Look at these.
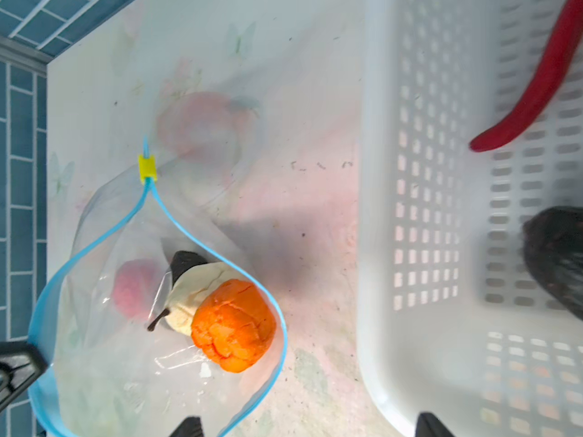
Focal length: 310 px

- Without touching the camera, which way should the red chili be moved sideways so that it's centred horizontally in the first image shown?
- left
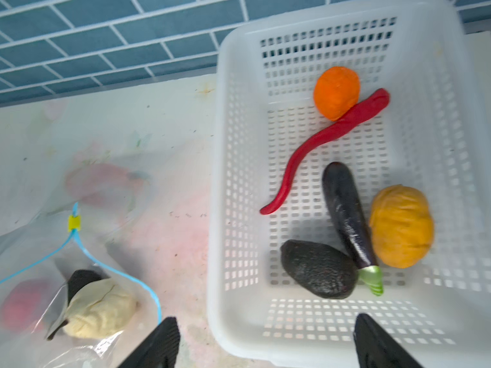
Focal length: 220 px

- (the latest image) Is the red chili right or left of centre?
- right
